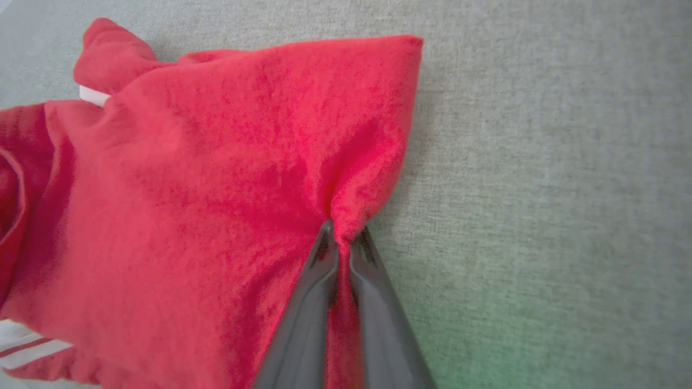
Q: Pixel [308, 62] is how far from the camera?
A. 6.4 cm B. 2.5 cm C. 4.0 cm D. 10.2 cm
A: D
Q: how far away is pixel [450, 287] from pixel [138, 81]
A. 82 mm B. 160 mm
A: B
